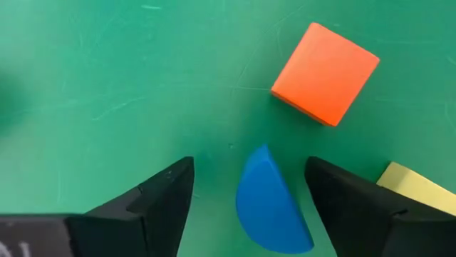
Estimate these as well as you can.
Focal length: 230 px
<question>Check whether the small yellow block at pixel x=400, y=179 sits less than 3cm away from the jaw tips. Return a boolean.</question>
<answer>false</answer>
